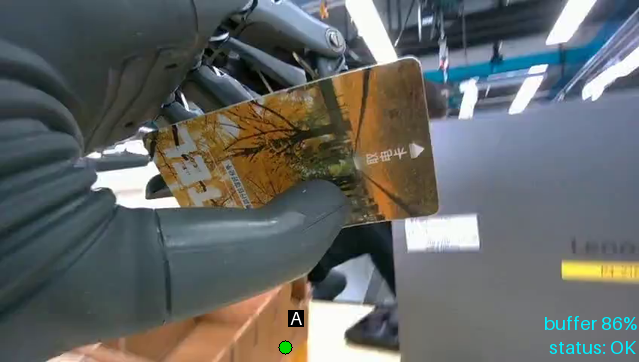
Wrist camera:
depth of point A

27.1 cm

